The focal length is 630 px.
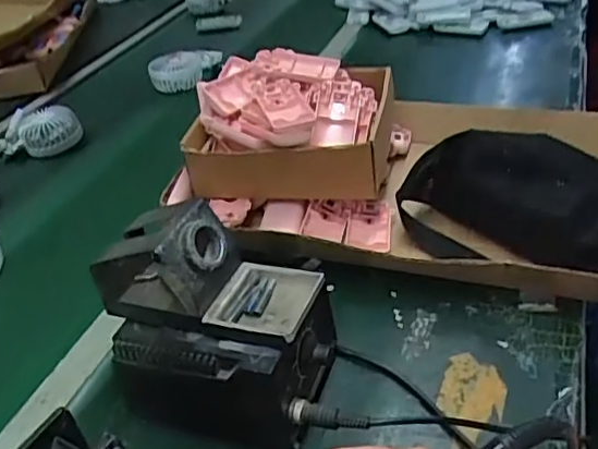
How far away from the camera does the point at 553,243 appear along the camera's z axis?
580 millimetres

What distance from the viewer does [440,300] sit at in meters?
0.594

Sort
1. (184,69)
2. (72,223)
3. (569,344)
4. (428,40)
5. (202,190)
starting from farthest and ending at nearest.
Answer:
(428,40) → (184,69) → (72,223) → (202,190) → (569,344)

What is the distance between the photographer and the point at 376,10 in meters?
1.274

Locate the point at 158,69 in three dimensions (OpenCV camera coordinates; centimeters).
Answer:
(-24.9, -27.5, 110.9)

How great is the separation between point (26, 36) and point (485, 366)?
1.135 metres

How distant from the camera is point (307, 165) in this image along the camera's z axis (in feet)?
2.121

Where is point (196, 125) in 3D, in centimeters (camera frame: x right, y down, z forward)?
(-11.6, -11.2, 70.9)

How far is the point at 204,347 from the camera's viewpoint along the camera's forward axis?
0.450 meters

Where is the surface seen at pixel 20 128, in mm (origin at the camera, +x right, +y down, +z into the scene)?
(-417, -144, 931)

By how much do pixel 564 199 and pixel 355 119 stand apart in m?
0.223

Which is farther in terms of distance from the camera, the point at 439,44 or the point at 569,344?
the point at 439,44

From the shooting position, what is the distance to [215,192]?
0.706 metres

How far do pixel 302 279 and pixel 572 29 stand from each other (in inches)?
31.67

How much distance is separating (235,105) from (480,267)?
33.1 centimetres

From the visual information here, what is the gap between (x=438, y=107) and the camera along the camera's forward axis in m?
0.784

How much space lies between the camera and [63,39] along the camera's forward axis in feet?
4.440

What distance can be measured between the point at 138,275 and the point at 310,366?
0.164 metres

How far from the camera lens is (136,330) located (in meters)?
0.478

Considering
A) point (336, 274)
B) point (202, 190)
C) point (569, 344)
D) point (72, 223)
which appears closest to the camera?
point (569, 344)

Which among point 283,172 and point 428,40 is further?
point 428,40

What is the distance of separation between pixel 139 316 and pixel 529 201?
0.367m
